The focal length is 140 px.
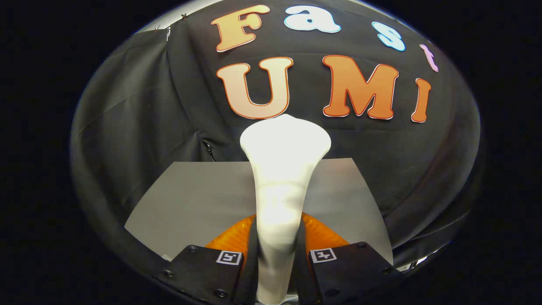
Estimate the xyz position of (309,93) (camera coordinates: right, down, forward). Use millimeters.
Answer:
(156, -284, 533)

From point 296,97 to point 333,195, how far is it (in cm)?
49.8

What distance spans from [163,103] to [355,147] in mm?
1006

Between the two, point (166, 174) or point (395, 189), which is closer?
point (166, 174)

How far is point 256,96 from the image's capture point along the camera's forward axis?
612 mm

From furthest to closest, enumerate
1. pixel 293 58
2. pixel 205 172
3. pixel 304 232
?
pixel 293 58 > pixel 205 172 > pixel 304 232

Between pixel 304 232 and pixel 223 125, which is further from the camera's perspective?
pixel 223 125

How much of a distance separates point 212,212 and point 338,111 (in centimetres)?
59.6

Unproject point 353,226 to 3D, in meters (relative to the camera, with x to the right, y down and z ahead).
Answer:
(0.114, 0.117, 0.150)

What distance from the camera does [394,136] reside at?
49.7 centimetres

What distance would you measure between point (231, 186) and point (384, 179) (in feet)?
2.70

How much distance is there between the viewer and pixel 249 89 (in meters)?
0.60

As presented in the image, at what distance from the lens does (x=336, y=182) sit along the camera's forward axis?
241 millimetres

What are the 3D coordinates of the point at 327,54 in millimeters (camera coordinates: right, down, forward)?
(216, -450, 400)

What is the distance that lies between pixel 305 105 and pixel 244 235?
1.946 ft

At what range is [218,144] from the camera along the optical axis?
87.3cm

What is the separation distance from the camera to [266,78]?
0.55m

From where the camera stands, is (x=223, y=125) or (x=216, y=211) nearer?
(x=216, y=211)

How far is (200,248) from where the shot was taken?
0.06 metres

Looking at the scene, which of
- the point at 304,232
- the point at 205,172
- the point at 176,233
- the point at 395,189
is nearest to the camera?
the point at 304,232

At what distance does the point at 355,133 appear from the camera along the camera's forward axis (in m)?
0.57

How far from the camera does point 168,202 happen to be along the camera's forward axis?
0.23 meters

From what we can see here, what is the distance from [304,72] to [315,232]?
0.60m
